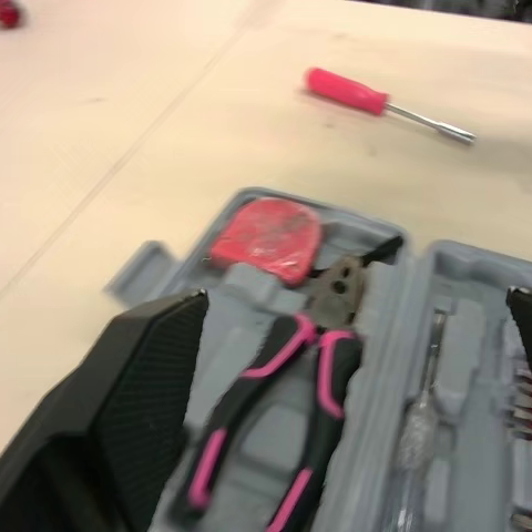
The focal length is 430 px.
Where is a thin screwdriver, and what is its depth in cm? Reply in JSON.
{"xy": [325, 83], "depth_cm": 41.8}
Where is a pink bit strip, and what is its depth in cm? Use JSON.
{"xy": [306, 331], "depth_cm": 21.9}
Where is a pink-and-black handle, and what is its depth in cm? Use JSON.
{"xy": [340, 346], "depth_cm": 21.4}
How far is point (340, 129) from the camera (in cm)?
39.3
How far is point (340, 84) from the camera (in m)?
0.415
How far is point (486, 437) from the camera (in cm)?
19.0
